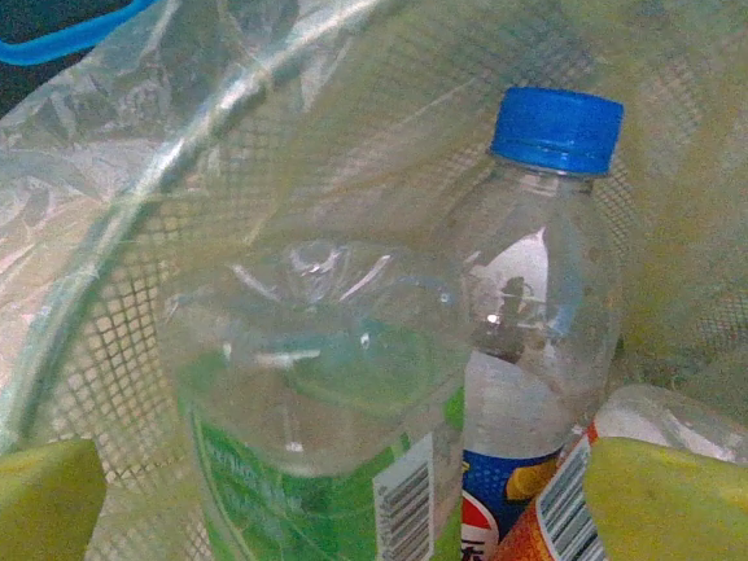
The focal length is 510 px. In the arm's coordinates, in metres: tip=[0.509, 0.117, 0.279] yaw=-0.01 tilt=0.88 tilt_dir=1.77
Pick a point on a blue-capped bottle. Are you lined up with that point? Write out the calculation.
Blue-capped bottle: pixel (530, 244)
Spot straight below the gripper: (342, 464)
Error right in the image ≈ 0.042 m
Error up in the image ≈ 0.053 m
Image right, in the arm's axes = (cos(yaw), sin(yaw)) = (cos(-0.01), sin(-0.01)) = (1.000, -0.010)
Image up, in the arm's axes = (-sin(yaw), cos(yaw)) = (0.010, 1.000)
Move = error right × image right + error up × image up = 0.042 × (1.000, -0.010) + 0.053 × (0.010, 1.000) = (0.043, 0.053) m
Target = tip + move = (0.509, 0.117) + (0.043, 0.053) = (0.552, 0.170) m
Distance to move = √(0.043² + 0.053²) = 0.068 m
Lined up (within 0.02 m)? 0.068 ≥ 0.02, so no
